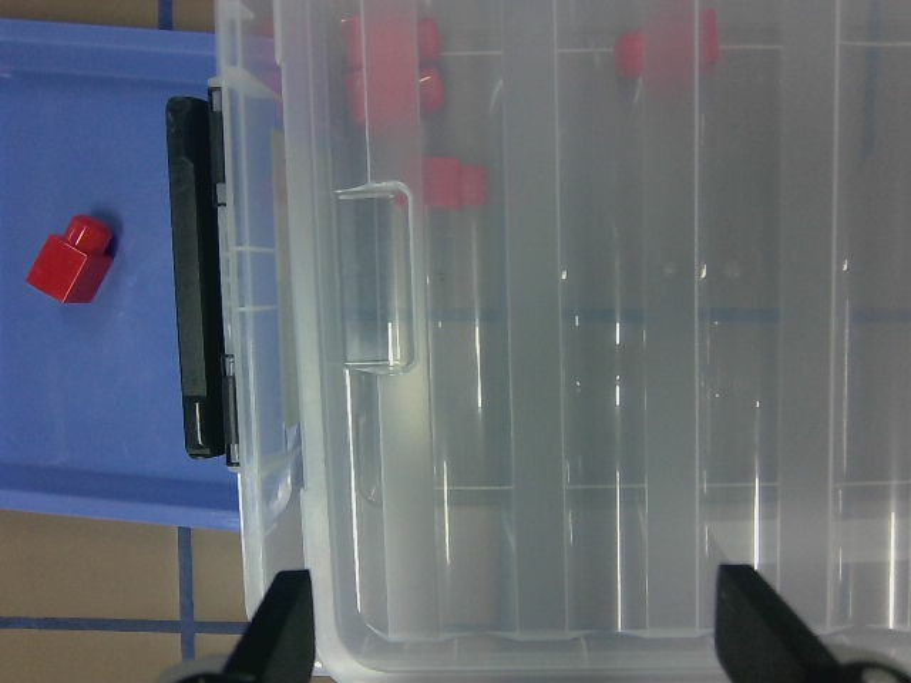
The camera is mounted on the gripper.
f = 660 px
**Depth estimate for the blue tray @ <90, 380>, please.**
48.0 cm.

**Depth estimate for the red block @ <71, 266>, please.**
44.4 cm.

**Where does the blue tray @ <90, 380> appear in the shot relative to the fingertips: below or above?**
Above.

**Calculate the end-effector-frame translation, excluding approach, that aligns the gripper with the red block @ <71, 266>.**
Left by 27.6 cm and up by 7.7 cm.

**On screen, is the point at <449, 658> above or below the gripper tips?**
Below.

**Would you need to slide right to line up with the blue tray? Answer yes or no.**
No.

